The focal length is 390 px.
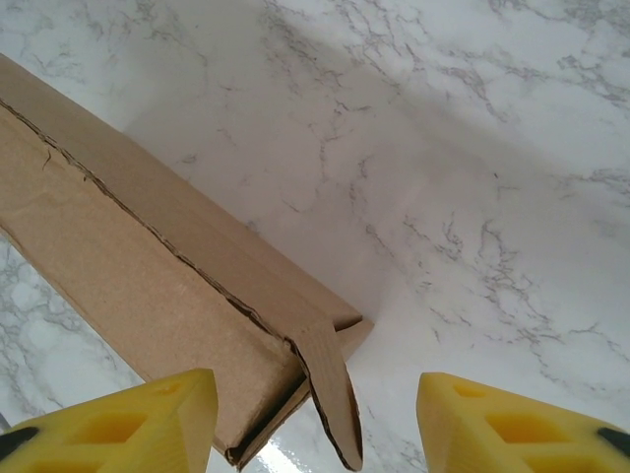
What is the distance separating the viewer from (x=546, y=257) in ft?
0.857

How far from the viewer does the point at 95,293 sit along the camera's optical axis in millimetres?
154

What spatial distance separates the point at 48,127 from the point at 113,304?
8.9 centimetres

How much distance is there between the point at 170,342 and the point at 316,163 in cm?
20.4

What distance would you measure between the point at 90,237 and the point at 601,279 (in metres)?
0.296

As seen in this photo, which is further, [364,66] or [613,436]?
[364,66]

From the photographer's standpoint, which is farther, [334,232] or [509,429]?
[334,232]

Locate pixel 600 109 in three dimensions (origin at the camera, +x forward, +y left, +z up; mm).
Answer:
(271, -202, 92)

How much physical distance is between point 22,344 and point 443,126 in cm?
40.1

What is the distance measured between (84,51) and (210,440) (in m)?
0.434

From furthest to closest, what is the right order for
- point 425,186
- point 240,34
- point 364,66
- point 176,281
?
point 240,34 → point 364,66 → point 425,186 → point 176,281

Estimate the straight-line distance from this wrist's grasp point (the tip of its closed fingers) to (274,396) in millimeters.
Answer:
40

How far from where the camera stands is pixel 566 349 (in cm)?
24.9

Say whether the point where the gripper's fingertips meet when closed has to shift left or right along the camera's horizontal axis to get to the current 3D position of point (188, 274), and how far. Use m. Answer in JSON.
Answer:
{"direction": "left", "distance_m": 0.045}

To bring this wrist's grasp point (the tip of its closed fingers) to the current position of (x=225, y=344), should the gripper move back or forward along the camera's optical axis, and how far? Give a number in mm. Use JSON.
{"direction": "forward", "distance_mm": 38}

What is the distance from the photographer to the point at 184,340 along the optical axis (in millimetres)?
137

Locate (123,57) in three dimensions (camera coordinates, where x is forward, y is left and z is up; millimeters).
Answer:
(375, 187, 178)

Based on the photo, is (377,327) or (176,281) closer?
(176,281)

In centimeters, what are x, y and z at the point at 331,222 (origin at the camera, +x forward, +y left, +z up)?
(29.9, -1.3, 1.3)

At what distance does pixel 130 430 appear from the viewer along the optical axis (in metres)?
0.071

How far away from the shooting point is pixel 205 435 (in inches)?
3.37

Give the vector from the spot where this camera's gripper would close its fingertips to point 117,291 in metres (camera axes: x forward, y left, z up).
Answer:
(0.056, 0.077, 0.016)

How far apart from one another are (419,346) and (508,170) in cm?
14.0

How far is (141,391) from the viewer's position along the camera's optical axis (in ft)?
0.254

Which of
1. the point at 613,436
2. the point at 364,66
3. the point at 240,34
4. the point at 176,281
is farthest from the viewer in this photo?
the point at 240,34

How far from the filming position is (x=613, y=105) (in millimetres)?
269

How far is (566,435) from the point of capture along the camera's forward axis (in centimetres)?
6.2
